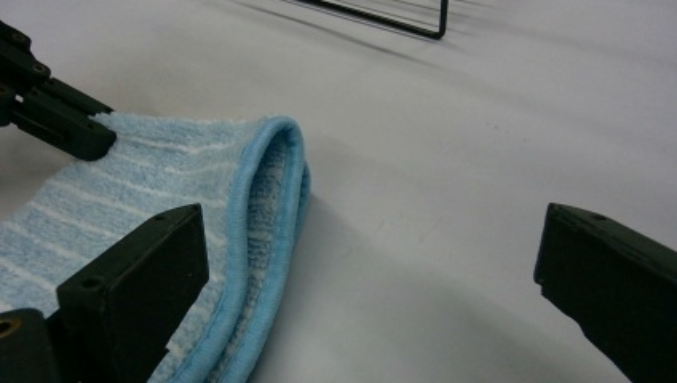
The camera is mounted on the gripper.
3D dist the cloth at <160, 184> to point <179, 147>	2.0 centimetres
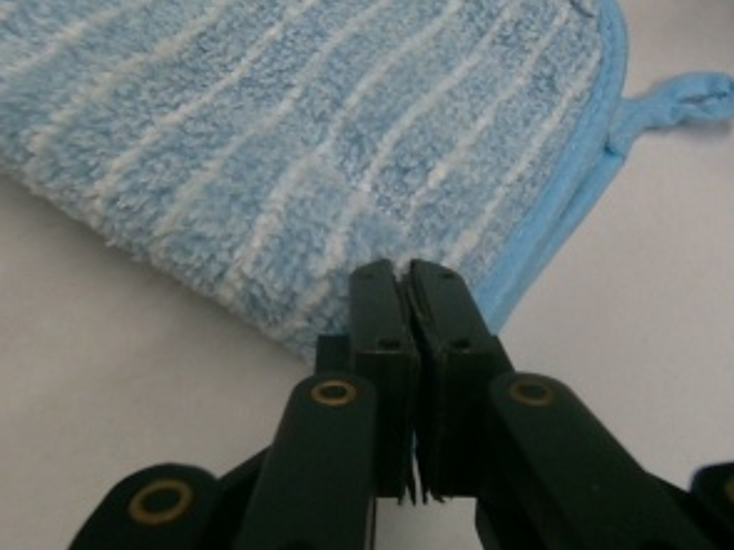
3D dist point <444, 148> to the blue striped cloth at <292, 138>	3.9 centimetres
